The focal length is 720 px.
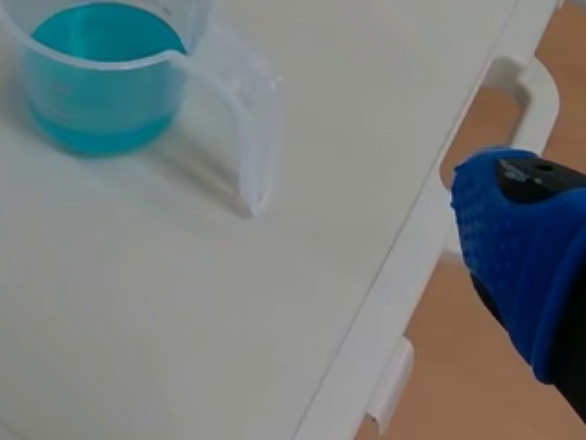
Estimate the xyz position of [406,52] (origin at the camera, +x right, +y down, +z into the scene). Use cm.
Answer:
(6.4, -9.6, 41.0)

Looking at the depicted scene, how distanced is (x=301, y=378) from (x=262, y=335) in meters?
0.024

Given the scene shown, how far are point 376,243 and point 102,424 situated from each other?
148 millimetres

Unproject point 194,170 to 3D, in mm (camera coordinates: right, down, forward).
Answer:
(-48, -24, 346)

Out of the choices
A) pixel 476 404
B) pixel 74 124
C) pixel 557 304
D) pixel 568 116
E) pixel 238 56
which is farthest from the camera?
pixel 568 116

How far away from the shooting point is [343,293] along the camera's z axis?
334 mm

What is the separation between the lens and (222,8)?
15.63 inches

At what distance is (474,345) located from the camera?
0.579 m

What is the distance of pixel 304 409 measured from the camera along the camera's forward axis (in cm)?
30.6

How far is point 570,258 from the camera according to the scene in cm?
9.2

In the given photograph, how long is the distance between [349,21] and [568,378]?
13.51 inches

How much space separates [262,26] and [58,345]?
0.207 metres

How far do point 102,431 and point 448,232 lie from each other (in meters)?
0.186

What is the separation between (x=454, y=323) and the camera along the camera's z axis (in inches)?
23.04

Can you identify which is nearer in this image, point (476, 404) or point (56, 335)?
point (56, 335)

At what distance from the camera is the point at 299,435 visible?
0.300 m

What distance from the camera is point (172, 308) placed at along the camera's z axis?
312 millimetres

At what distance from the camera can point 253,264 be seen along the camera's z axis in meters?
0.331

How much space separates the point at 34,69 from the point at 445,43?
0.242 metres

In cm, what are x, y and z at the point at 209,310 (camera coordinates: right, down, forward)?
(-3.7, 3.9, 31.6)

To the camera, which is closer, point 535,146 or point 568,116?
point 535,146

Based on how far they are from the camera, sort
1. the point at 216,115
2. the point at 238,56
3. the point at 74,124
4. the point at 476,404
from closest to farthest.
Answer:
1. the point at 238,56
2. the point at 74,124
3. the point at 216,115
4. the point at 476,404

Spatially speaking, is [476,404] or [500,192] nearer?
[500,192]
